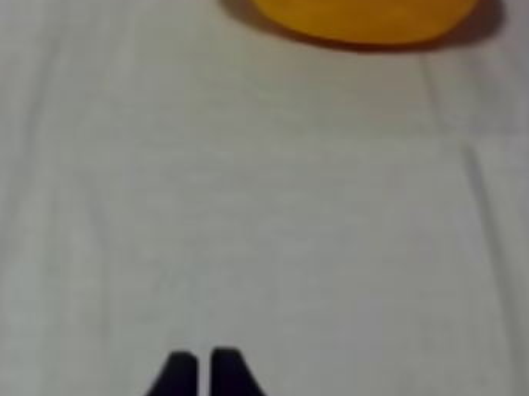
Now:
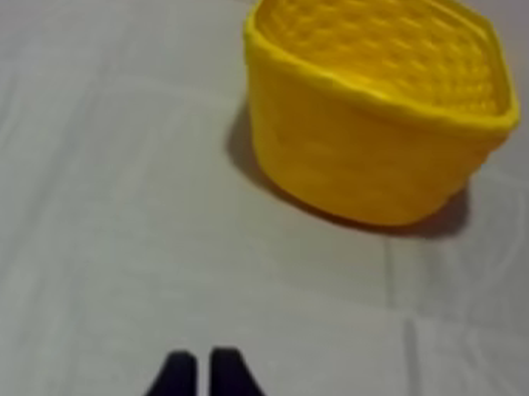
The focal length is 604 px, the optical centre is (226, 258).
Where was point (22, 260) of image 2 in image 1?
[27, 188]
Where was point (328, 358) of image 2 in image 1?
[384, 206]
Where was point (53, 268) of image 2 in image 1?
[61, 186]
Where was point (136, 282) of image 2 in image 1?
[153, 175]
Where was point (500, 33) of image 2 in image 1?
out of view
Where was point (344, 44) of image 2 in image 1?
out of view
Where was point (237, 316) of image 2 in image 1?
[272, 183]
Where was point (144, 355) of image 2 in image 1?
[179, 254]
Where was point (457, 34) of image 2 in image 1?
out of view
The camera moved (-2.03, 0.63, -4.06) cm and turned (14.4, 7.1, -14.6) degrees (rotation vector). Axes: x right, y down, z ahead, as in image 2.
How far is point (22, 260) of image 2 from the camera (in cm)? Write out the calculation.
In image 1: (27, 188)
Lens distortion: too large to triangulate
Depth by eye ≈ 32.9 cm
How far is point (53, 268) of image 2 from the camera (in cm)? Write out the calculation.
In image 1: (61, 186)
Lens distortion: small
Without the rotation = (61, 186) rotated by (-14.4, -7.1, 14.6) degrees = (-16, 287)
Parallax in x = -16 - 53 = -69 px
Pixels from centre = -16 - 226 = -242 px
Depth = (focal length * move right - pixels from centre * move ahead) / parallax = (604 * (-2.03) - (-242) * (-4.06)) / (-69) = (-1226.12 - 982.52) / (-69) = -2208.64 / (-69) = 32.0 cm
